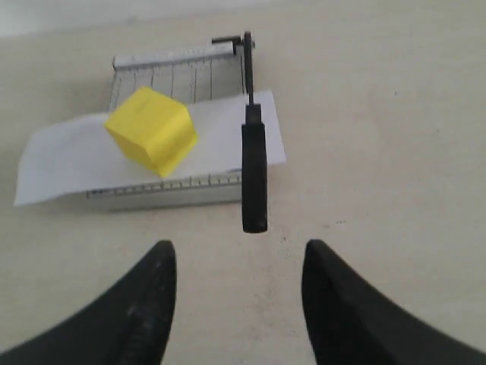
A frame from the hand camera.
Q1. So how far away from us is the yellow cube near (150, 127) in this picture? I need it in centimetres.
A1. 35.7 centimetres.

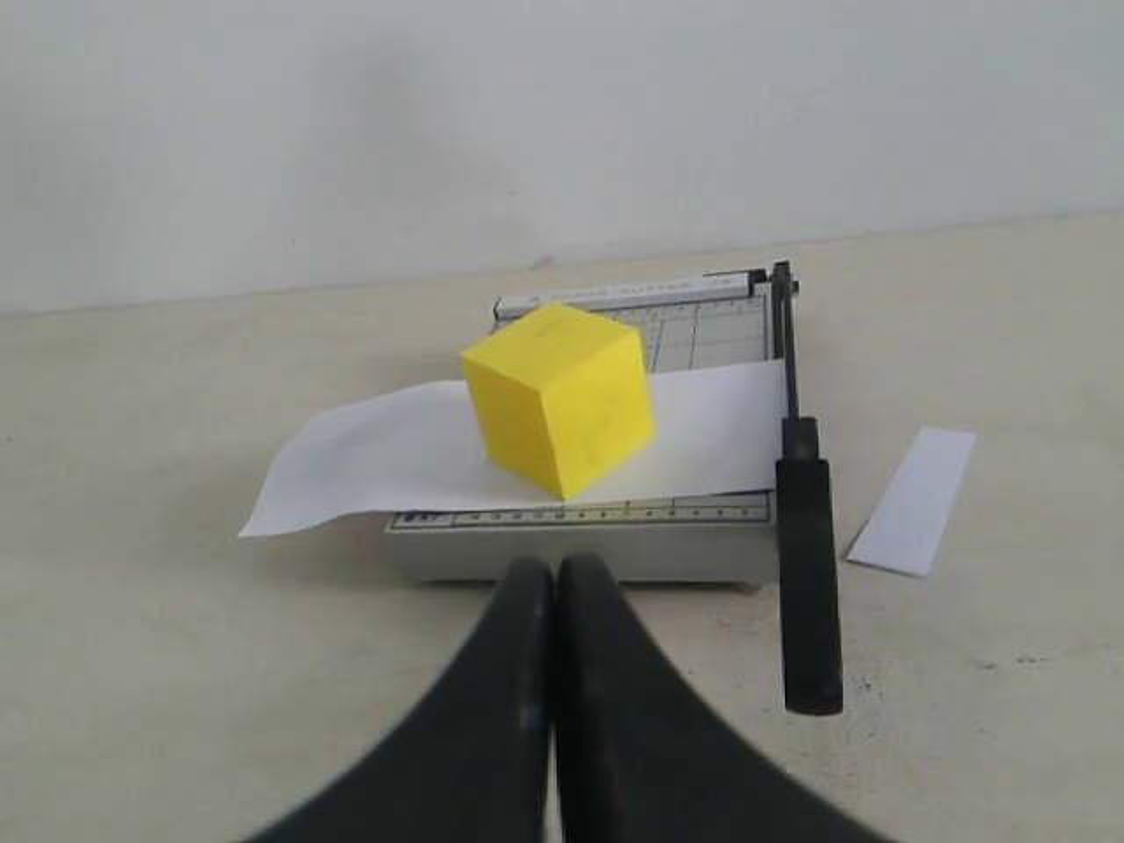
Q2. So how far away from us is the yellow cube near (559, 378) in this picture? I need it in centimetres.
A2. 36.9 centimetres.

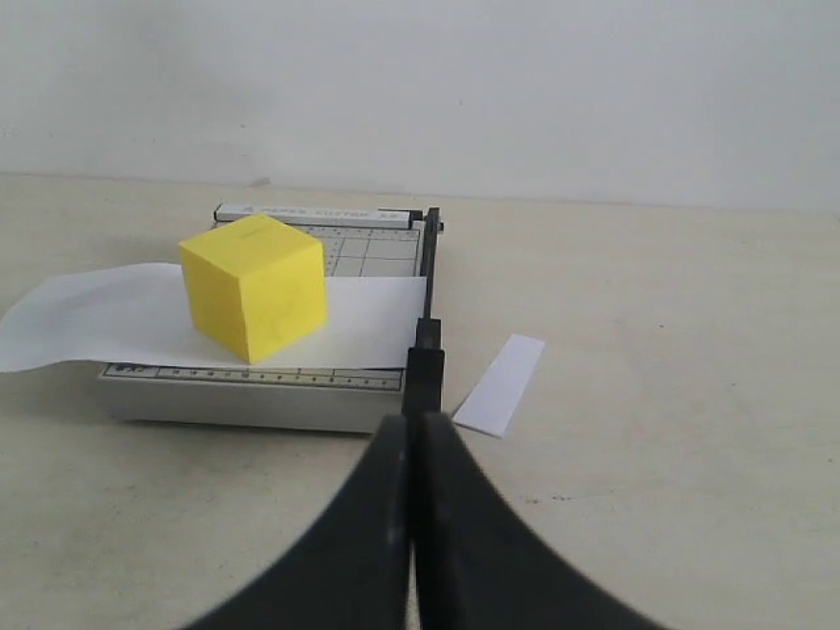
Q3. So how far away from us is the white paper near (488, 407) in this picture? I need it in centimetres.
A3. 41.0 centimetres.

